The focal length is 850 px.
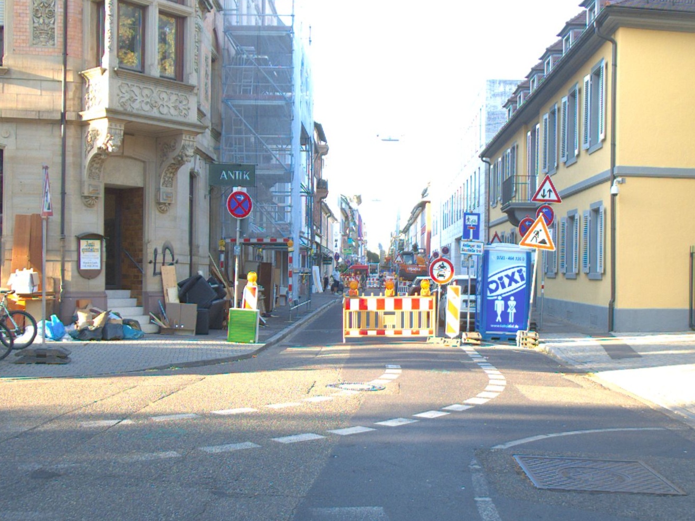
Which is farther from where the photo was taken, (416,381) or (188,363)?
(188,363)

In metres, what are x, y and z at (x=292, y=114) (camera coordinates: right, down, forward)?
(-1.67, -4.21, 25.97)

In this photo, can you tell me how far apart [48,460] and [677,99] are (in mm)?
19434

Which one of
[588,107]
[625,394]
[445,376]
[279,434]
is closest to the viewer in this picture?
[279,434]

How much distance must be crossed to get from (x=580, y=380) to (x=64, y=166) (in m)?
11.7

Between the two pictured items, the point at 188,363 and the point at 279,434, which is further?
the point at 188,363

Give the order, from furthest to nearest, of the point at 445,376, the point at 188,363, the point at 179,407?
the point at 188,363, the point at 445,376, the point at 179,407

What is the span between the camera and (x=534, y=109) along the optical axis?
1303 inches

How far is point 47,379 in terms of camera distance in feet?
41.0

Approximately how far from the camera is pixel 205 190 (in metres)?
23.8

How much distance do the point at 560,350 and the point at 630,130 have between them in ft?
23.3

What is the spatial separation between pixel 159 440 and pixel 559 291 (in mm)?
23512

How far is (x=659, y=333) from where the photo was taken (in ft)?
71.9

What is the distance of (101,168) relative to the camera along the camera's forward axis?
61.8 feet

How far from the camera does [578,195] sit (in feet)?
87.5

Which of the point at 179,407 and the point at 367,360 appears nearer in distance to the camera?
the point at 179,407

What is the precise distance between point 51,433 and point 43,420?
2.58ft

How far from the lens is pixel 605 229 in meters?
23.1

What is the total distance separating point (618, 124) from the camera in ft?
72.4

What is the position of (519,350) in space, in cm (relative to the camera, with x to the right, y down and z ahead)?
(385, 192, 1892)

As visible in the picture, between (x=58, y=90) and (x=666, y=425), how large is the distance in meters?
14.5

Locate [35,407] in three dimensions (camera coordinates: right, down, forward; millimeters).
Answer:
(-3499, 1578, 9659)

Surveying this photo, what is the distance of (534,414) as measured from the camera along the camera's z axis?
9.86 m
